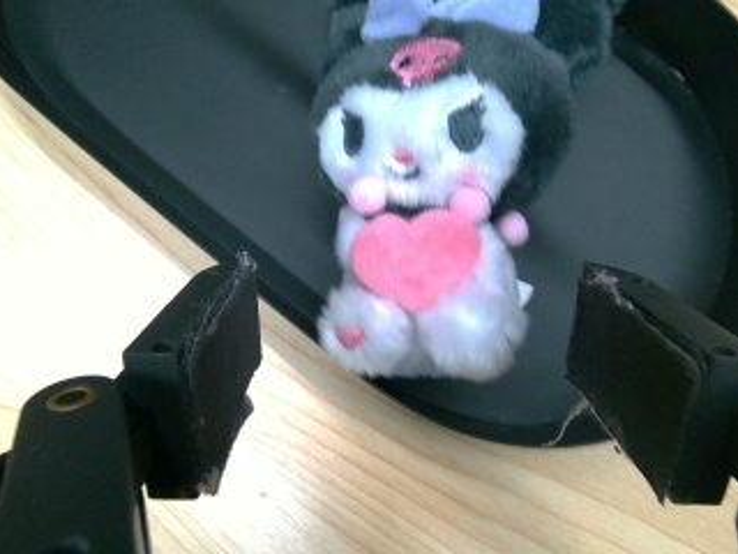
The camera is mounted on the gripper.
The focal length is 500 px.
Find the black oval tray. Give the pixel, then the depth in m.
114,105, 0.182 m
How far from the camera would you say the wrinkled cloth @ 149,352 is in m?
No wrinkled cloth in view.
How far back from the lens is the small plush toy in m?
0.129
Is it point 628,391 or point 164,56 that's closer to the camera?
point 628,391
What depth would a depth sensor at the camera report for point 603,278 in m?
0.092
